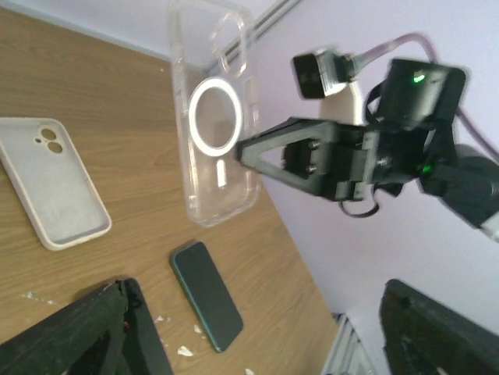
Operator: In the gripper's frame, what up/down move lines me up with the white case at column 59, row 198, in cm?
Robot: down by 7.8 cm
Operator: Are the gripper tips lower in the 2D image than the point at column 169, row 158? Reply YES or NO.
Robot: YES
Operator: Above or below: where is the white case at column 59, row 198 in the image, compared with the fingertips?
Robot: above
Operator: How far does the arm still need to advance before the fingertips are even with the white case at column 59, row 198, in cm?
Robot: 22.3 cm
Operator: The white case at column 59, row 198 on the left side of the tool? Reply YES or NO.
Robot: YES
